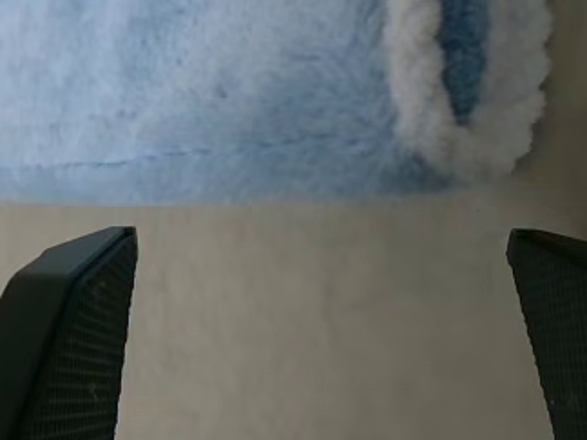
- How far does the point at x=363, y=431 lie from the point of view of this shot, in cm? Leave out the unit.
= 13.2
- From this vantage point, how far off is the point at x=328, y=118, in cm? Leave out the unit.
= 12.4
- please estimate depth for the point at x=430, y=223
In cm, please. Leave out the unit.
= 12.1
